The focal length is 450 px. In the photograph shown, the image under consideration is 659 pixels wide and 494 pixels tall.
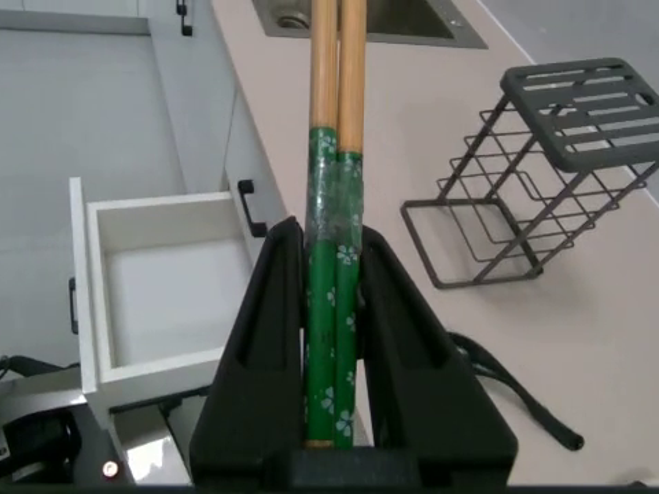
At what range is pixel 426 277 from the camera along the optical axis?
503 mm

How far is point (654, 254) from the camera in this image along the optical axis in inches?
25.20

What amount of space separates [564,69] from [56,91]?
1632 millimetres

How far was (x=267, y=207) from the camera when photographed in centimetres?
61.5

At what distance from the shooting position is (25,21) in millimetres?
1556

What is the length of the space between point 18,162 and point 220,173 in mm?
879

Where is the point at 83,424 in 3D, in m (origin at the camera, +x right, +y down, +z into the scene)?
(-0.482, 0.348, 0.819)

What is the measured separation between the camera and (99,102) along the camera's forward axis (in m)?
1.483

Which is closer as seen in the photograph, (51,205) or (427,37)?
(427,37)

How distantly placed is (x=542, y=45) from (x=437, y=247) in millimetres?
593

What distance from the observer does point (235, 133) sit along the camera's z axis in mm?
732

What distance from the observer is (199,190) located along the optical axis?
1.109 m

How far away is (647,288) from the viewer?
598mm

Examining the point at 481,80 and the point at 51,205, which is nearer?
the point at 481,80

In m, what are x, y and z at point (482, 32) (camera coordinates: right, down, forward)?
(0.295, -0.418, 0.881)

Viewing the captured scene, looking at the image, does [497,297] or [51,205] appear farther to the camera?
[51,205]

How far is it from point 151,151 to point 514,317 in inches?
49.80
